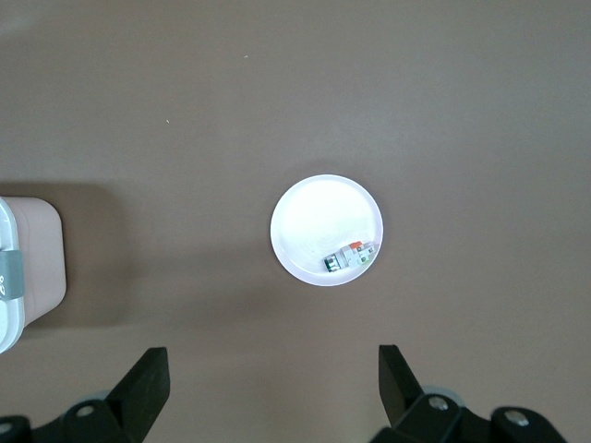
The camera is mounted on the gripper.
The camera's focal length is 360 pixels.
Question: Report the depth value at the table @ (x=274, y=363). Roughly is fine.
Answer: 629 millimeters

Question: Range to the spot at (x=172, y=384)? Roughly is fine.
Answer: 638 millimeters

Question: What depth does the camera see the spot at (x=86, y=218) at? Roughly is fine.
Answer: 612 millimeters

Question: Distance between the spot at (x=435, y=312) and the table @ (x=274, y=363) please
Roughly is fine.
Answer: 293 millimeters

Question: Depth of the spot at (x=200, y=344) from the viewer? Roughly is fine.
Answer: 630 millimeters

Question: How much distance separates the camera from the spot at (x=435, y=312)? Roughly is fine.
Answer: 612 millimeters

